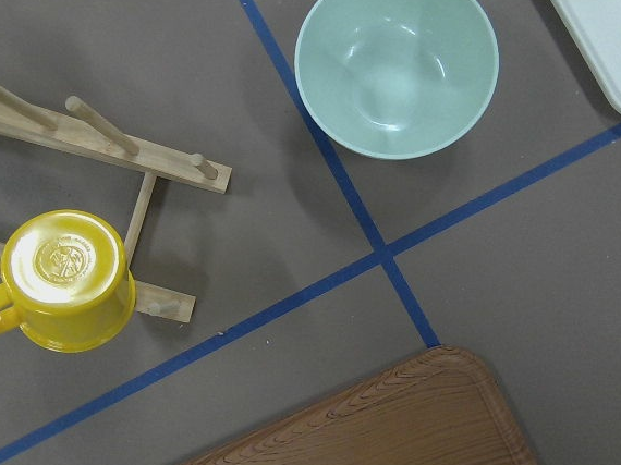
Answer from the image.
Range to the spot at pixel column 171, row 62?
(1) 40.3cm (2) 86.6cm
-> (1) 40.3cm
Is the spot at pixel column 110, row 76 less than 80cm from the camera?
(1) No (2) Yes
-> (2) Yes
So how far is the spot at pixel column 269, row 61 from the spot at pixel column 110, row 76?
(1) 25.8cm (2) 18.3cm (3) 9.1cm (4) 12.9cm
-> (4) 12.9cm
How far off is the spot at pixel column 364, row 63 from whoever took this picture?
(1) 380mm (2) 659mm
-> (1) 380mm
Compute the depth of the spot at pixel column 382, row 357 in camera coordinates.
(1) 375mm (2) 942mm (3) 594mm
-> (1) 375mm
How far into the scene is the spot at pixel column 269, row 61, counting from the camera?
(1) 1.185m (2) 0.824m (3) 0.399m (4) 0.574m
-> (3) 0.399m
